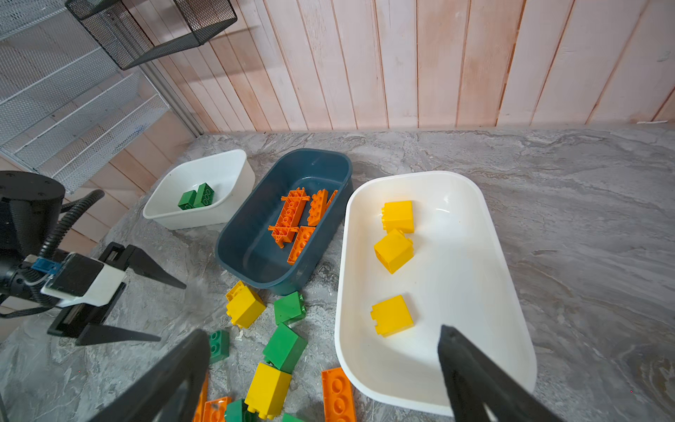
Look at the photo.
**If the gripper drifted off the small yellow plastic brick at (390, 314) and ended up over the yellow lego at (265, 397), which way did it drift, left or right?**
left

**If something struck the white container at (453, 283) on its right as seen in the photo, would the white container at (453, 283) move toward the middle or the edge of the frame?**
the middle

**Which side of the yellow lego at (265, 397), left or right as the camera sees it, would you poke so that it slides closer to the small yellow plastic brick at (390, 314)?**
left

